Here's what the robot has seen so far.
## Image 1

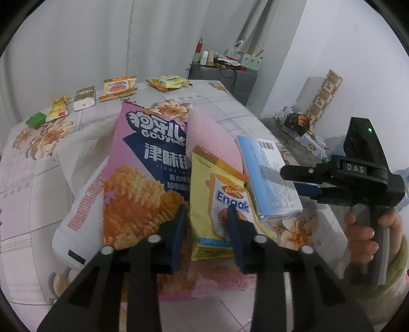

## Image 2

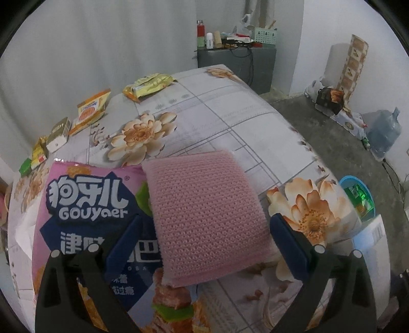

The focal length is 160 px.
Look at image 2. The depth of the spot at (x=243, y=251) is 93 millimeters.
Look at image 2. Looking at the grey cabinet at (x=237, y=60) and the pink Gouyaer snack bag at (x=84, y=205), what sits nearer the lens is the pink Gouyaer snack bag.
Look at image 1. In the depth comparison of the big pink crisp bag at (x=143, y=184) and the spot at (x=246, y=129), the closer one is the big pink crisp bag at (x=143, y=184).
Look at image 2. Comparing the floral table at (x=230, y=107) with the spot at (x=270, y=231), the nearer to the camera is the spot at (x=270, y=231).
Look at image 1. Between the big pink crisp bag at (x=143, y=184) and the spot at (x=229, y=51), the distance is 1474 millimeters.
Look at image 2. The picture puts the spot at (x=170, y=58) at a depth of 726 millimeters.
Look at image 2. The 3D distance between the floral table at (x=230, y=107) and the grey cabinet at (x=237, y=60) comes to 809 millimeters.
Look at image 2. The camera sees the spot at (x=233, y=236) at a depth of 95 millimeters.
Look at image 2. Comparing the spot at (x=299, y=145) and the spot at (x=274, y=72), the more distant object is the spot at (x=274, y=72).
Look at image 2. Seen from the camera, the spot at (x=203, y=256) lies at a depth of 86 millimeters.
